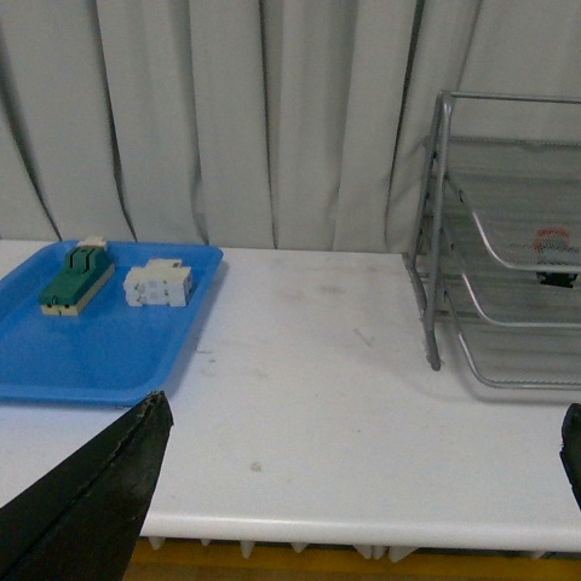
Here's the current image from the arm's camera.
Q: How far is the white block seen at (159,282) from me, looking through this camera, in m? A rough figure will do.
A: ~0.59 m.
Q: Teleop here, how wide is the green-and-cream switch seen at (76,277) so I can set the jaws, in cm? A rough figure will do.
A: ~5 cm.
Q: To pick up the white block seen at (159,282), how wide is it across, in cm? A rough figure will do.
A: ~8 cm.
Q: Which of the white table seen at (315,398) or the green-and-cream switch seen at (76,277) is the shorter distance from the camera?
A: The white table.
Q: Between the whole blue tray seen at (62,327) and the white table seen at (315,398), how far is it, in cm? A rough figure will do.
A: ~32 cm.
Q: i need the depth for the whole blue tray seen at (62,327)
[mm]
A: ~570 mm.
